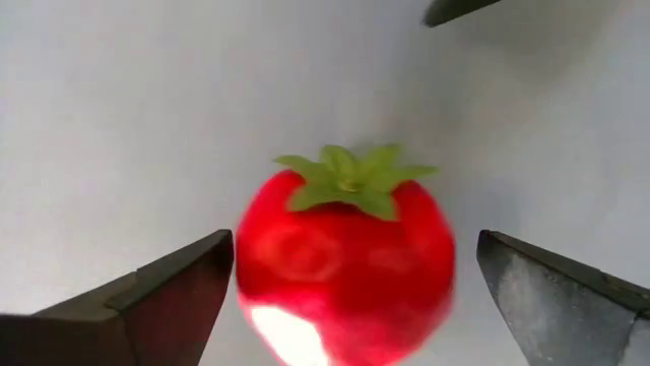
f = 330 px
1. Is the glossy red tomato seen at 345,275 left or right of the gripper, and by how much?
left: 0.5 centimeters
